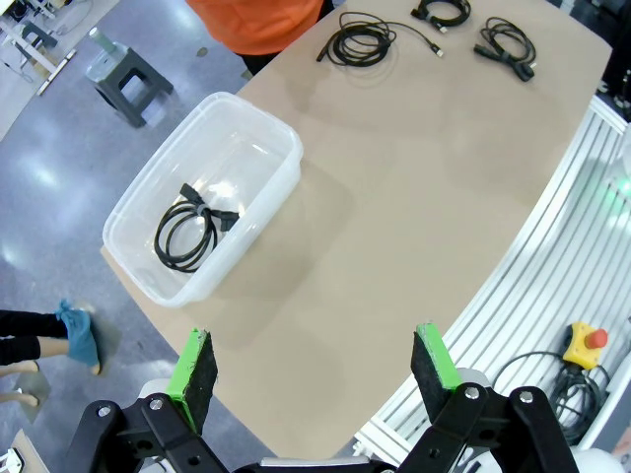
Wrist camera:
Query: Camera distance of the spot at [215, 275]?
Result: 0.544m
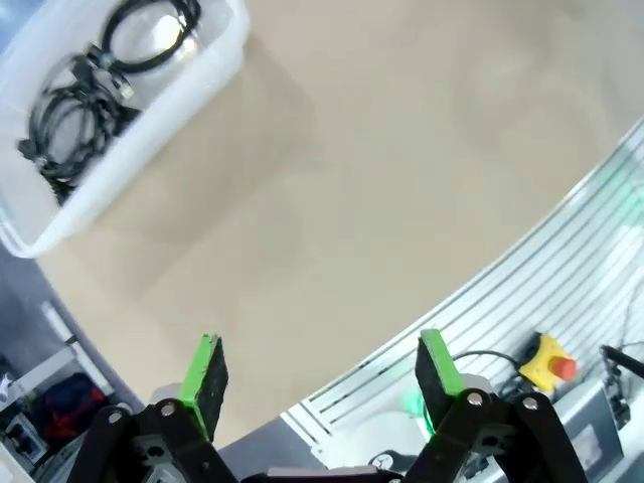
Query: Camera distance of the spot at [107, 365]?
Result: 1.346m
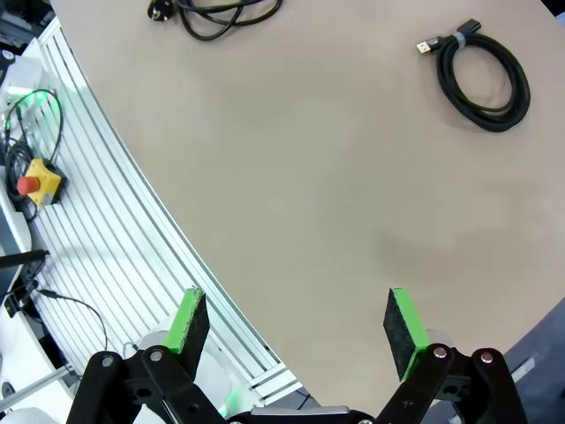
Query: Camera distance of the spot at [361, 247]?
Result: 0.338m
